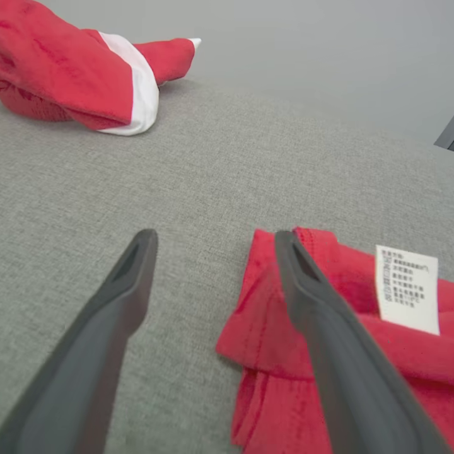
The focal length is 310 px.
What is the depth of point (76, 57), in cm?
22.2
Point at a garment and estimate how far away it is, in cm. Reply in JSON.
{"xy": [67, 73], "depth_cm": 21.7}
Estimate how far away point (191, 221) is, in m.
0.185
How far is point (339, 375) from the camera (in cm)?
6.2
